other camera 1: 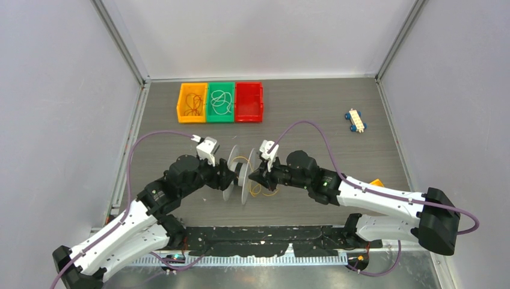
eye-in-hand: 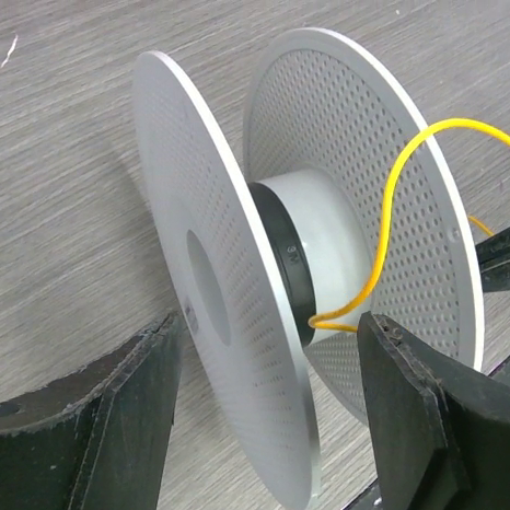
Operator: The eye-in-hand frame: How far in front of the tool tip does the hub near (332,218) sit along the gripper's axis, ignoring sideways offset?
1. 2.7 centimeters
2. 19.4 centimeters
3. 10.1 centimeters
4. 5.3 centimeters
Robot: 4
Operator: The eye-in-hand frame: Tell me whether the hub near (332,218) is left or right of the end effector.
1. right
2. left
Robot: 1
